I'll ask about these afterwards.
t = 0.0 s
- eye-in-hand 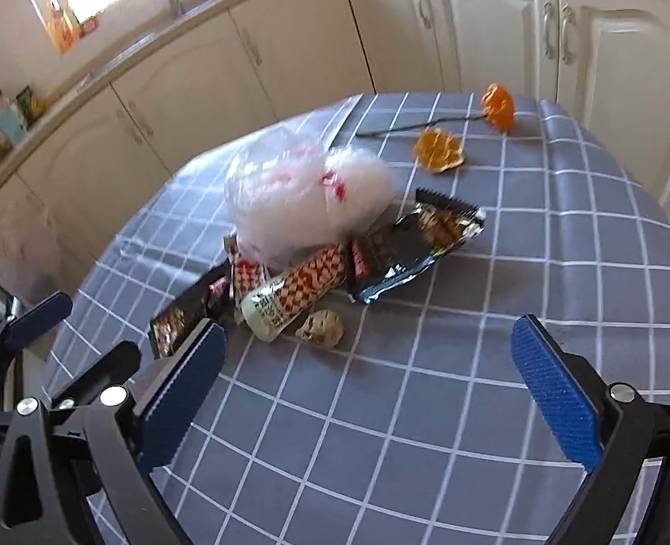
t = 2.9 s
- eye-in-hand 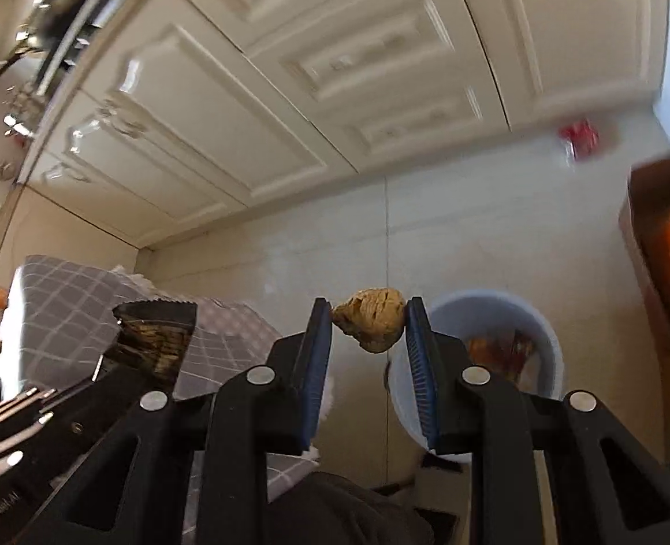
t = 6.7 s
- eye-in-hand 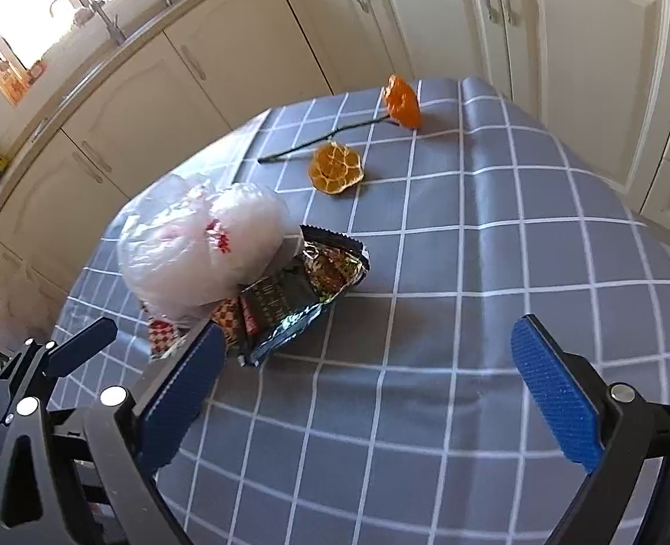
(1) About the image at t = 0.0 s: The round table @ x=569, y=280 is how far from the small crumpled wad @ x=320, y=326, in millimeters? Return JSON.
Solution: {"estimate_mm": 144}
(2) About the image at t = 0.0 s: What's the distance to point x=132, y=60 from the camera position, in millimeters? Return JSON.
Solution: {"estimate_mm": 788}
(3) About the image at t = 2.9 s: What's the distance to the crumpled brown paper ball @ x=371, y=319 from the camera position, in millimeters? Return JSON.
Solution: {"estimate_mm": 121}
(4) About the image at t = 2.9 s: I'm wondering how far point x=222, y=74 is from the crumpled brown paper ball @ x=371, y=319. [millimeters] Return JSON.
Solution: {"estimate_mm": 682}
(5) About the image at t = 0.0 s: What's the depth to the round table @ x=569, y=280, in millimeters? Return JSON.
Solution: {"estimate_mm": 171}
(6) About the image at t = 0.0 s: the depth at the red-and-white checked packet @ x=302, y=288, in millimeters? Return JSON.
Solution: {"estimate_mm": 217}
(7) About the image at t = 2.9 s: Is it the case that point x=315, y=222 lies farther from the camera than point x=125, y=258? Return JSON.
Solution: {"estimate": false}
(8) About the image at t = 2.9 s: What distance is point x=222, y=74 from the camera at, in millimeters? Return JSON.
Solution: {"estimate_mm": 613}
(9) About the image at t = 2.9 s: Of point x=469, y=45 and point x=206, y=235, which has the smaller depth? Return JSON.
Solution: {"estimate": "point x=469, y=45"}
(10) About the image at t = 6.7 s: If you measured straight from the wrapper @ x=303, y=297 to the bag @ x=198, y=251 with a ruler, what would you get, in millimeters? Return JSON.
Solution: {"estimate_mm": 71}
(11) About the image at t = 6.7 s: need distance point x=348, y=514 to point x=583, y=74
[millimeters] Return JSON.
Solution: {"estimate_mm": 800}
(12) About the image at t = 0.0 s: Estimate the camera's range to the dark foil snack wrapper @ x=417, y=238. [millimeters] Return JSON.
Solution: {"estimate_mm": 207}
